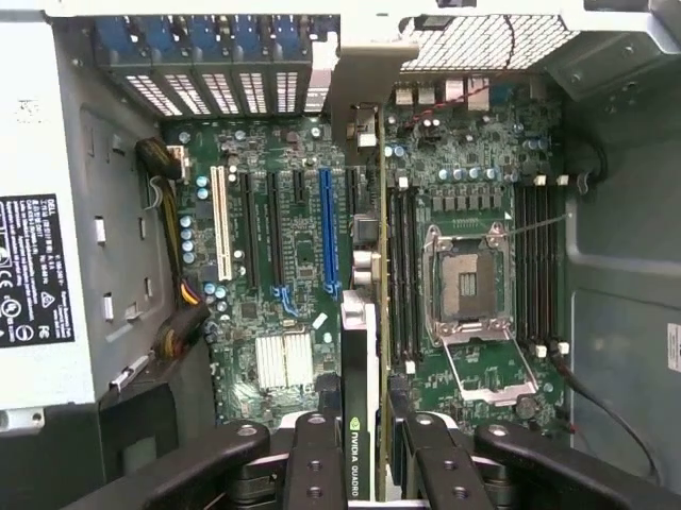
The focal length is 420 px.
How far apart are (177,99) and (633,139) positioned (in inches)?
12.21

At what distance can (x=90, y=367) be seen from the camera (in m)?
0.18

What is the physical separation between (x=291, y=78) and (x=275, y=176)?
9.3cm

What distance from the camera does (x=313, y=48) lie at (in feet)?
0.71

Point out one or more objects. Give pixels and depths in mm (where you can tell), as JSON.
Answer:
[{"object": "gpu", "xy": [367, 319]}, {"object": "bare CPU socket", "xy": [467, 276], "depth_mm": 354}]

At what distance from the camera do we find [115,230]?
22.4 centimetres

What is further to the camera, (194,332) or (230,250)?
(230,250)

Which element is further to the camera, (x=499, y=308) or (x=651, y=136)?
(x=499, y=308)

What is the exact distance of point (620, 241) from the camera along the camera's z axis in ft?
1.01

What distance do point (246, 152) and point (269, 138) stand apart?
0.02 metres

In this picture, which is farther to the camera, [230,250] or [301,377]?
[301,377]

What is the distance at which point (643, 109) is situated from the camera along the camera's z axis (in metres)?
0.28

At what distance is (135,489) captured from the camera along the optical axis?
76mm

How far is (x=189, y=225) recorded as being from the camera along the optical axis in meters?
0.32

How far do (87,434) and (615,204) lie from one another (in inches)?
14.31

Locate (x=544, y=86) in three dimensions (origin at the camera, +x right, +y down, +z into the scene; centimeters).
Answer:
(16.0, -13.6, 32.4)

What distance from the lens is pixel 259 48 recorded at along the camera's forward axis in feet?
0.70

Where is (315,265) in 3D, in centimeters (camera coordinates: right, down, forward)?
(-1.9, 0.4, 33.7)
